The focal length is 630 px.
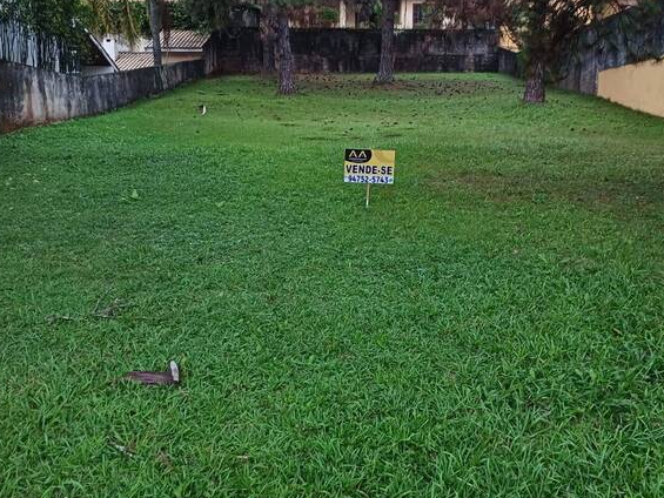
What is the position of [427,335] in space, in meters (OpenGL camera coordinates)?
(0.44, -0.40, -2.91)

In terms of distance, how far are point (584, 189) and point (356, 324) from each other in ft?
12.0

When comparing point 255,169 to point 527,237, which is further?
point 255,169

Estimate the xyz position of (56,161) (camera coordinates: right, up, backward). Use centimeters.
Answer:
(-323, 103, -751)

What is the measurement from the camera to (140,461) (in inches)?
81.9

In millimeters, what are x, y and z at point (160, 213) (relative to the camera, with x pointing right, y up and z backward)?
(-1393, 291, -5175)

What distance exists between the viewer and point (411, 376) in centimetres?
256

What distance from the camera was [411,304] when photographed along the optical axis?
127 inches

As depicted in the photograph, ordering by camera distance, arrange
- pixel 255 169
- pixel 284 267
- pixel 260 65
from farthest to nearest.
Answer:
pixel 260 65
pixel 255 169
pixel 284 267

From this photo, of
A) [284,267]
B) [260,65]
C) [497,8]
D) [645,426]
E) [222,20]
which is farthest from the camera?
[260,65]

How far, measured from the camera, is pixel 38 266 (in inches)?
151

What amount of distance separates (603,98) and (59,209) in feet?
43.2

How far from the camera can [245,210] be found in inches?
206

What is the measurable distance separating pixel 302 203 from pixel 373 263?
67.3 inches

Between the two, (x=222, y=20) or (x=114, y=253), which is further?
(x=222, y=20)

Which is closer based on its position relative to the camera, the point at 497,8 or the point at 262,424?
the point at 262,424

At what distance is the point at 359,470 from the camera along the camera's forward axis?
2.04m

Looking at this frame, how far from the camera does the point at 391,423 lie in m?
2.26

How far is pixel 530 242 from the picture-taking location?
4.19m

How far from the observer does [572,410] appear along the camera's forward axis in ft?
7.65

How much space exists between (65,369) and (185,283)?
1.03 m

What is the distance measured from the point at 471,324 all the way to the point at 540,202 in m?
2.69

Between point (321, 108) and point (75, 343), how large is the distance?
40.3 ft
